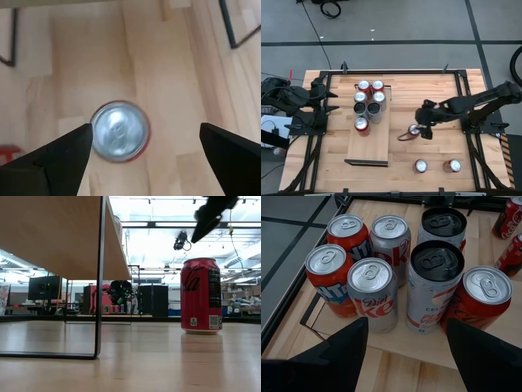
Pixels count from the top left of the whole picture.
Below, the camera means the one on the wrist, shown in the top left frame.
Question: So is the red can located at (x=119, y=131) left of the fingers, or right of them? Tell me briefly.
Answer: Left for the red can located at (x=119, y=131).

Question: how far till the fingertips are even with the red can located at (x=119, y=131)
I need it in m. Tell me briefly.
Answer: That'd be 0.153 metres.

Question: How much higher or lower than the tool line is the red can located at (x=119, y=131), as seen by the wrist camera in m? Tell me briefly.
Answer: Around 0.093 metres down, I think.

